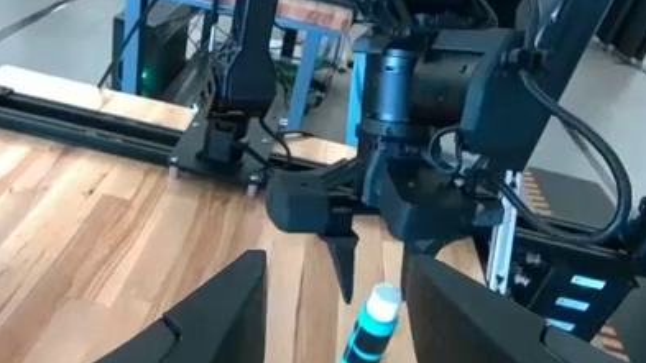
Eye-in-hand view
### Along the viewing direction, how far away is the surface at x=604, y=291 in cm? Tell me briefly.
The surface at x=604, y=291 sits about 76 cm away.

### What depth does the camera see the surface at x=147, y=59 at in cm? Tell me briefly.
190 cm, roughly.

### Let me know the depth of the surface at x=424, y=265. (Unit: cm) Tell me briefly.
Close to 10 cm.

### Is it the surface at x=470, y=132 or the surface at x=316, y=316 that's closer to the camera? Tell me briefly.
The surface at x=470, y=132 is the nearer one.

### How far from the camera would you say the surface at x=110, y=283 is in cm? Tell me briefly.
Close to 52 cm.

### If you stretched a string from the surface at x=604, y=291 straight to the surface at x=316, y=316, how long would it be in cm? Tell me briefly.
Close to 45 cm.

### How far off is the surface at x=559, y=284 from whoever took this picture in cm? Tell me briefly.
The camera is 76 cm from the surface at x=559, y=284.

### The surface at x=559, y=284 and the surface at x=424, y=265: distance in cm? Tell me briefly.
Around 74 cm.

